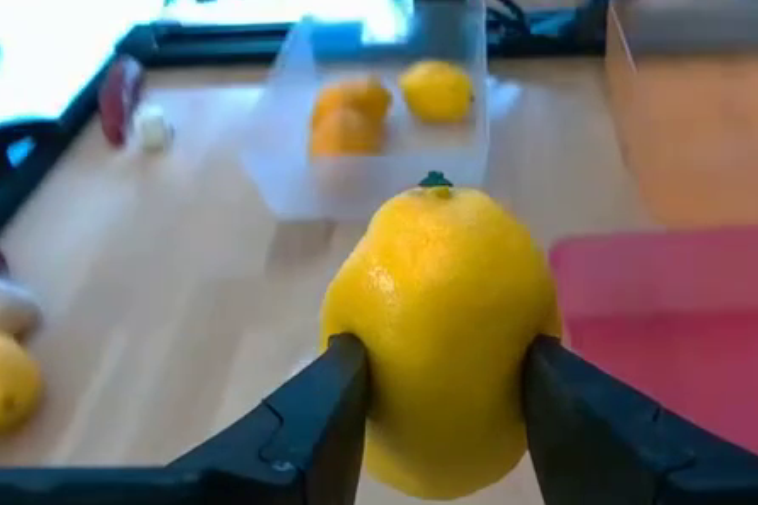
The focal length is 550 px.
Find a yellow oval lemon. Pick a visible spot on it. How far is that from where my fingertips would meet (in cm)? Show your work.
Where the fingertips would meet: pixel (450, 360), depth ≈ 11.0 cm
Yellow oval lemon: pixel (442, 335), depth ≈ 9.1 cm
Forward = object depth − fingertip depth = 9.1 − 11.0 = -1.9 cm
Right of the fingertips ≈ -0.3 cm
Down from the fingertips ≈ -0.7 cm
Total distance = √(forward² + right² + down²) = √((-1.9)² + (-0.3)² + (-0.7)²) = 2.0 cm
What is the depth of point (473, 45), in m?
0.543
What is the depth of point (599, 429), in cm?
7.1
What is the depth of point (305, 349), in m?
0.360
